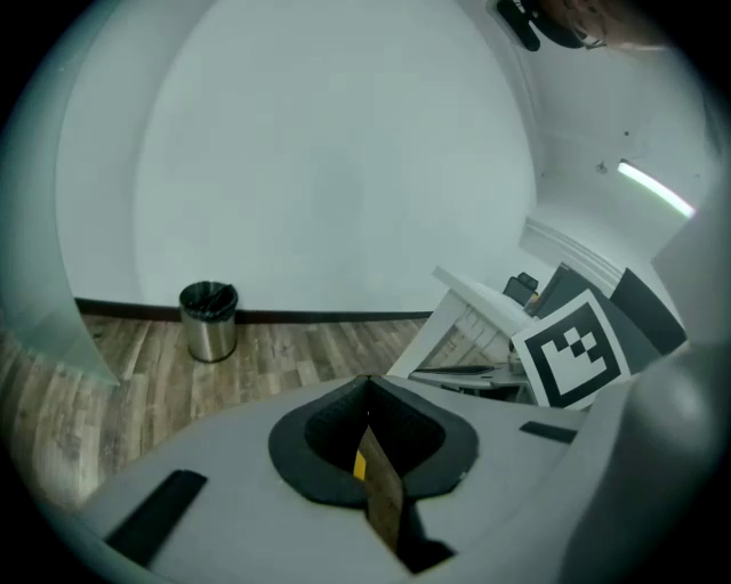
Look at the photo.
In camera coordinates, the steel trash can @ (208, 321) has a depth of 49.7 cm.
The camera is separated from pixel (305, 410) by 6.3 cm.
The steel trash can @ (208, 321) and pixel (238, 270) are 29.4 cm apart.
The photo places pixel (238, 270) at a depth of 70.5 cm.
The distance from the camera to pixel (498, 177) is 124.4 cm.
